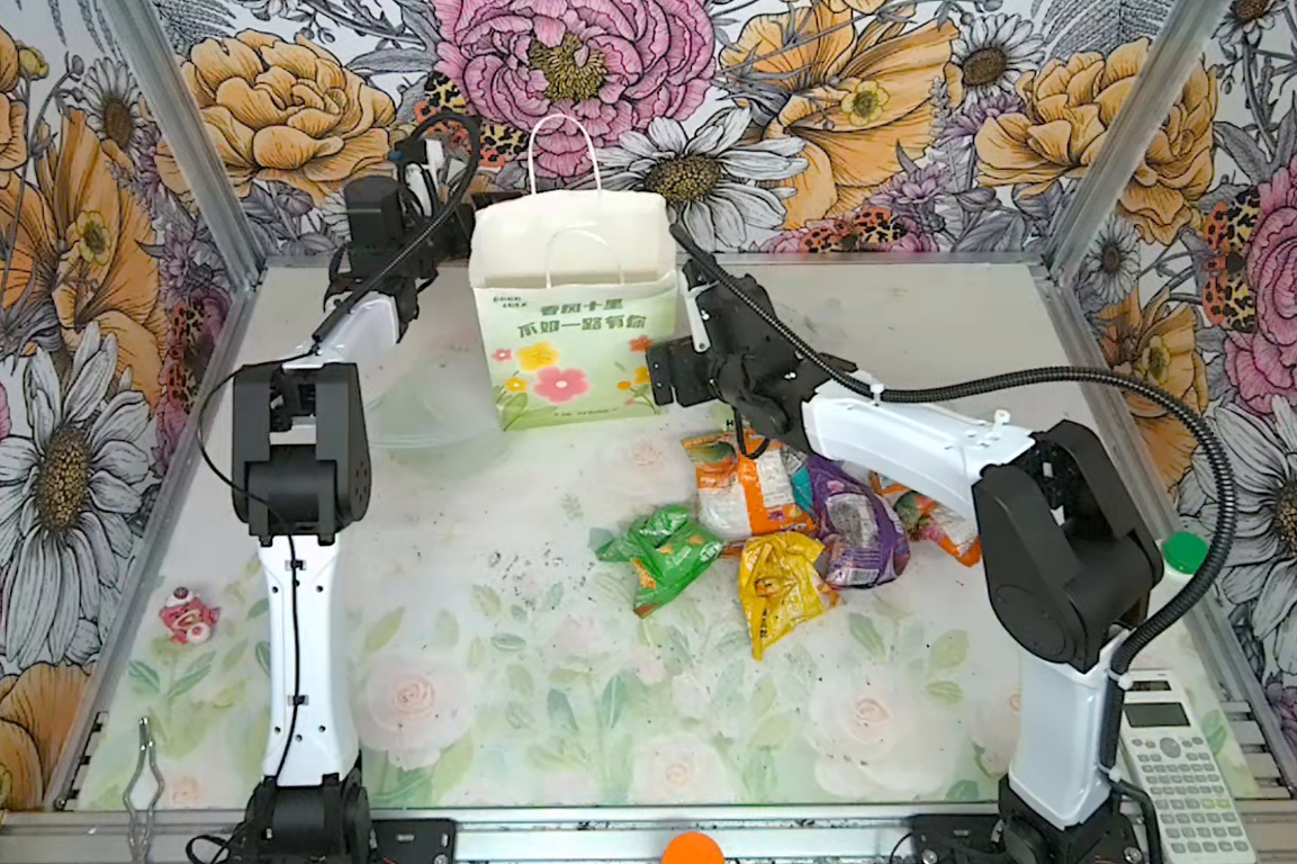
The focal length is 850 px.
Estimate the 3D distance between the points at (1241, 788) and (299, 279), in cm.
124.0
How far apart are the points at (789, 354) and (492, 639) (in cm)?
43.3
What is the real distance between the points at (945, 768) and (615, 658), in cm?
33.3
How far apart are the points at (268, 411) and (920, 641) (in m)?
0.68
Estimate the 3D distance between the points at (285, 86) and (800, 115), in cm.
64.6
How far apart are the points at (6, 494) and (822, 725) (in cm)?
79.9
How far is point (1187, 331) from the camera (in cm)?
102.1
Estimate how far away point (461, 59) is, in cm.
103.3
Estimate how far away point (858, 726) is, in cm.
83.7
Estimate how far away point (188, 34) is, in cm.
100.1
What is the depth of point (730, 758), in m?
0.81
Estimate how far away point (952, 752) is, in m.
0.82
